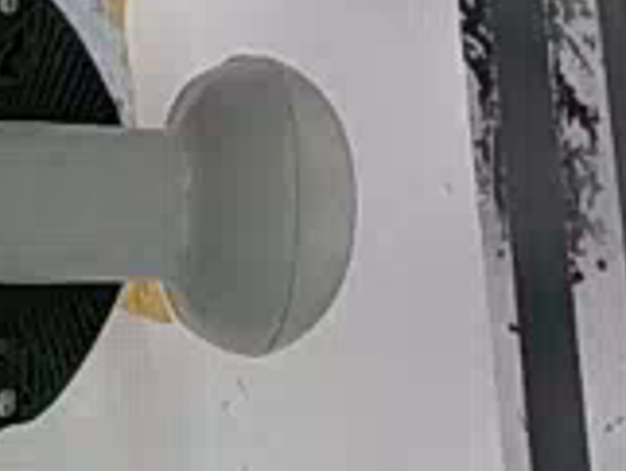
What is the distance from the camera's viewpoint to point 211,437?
1.189 ft

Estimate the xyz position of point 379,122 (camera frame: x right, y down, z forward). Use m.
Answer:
(0.038, -0.064, 0.478)

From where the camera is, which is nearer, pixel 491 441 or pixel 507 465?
pixel 491 441

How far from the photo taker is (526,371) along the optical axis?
2.073 m

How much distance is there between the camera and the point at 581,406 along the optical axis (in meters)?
2.262

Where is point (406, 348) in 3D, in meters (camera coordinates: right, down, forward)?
(0.052, 0.062, 0.470)

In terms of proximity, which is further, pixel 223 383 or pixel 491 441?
pixel 491 441

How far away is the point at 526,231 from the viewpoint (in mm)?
2164

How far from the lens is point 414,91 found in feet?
1.673

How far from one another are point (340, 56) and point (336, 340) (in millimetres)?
154

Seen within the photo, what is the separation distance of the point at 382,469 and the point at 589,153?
226.8 cm

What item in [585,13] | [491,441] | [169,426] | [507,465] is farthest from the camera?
[585,13]

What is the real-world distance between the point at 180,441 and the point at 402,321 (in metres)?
0.163

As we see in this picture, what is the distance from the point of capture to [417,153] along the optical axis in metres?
0.503

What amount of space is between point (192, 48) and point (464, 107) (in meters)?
0.227

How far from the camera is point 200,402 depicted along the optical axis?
0.360m

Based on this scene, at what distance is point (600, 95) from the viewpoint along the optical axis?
104.80 inches

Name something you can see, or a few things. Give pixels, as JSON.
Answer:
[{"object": "scanner", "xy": [258, 204]}]
